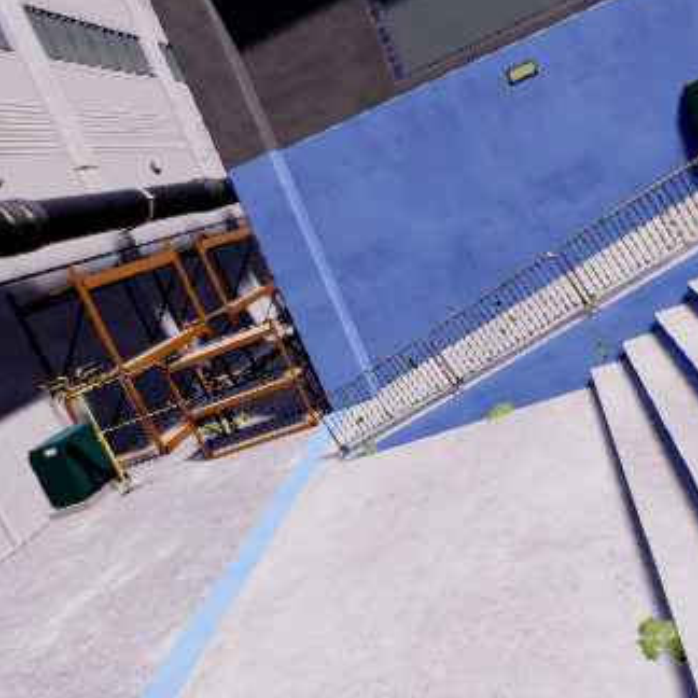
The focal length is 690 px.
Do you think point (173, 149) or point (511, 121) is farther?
point (173, 149)

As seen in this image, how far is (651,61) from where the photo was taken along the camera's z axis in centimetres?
1129

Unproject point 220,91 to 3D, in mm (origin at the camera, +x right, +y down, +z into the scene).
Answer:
(-2276, -4642, 12574)

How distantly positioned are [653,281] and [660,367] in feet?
5.15

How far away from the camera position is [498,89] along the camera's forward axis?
11.9 m

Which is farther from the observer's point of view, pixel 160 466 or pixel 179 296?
pixel 179 296

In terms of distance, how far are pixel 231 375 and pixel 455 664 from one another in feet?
51.9

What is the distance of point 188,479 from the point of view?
13.7 metres

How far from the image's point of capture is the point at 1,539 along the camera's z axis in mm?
13867

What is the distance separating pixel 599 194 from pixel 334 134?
492 centimetres

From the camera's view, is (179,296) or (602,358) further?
(179,296)

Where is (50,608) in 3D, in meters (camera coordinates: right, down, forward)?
(-4.30, 3.76, 10.16)

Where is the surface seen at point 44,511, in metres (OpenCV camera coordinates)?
(-6.38, 3.42, 14.78)

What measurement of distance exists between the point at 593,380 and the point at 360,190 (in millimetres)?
5830

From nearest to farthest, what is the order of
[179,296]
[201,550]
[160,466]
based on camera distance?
[201,550] < [160,466] < [179,296]

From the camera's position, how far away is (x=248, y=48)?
41.8 ft

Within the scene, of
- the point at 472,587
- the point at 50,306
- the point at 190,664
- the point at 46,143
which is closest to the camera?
the point at 472,587

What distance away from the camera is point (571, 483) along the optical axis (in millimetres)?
7204

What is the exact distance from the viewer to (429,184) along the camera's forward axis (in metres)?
12.7

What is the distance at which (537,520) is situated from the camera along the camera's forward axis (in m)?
6.80

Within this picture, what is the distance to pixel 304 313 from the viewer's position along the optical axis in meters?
13.4

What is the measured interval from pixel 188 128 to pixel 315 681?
25321 millimetres

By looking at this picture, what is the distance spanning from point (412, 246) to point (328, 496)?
5.46m
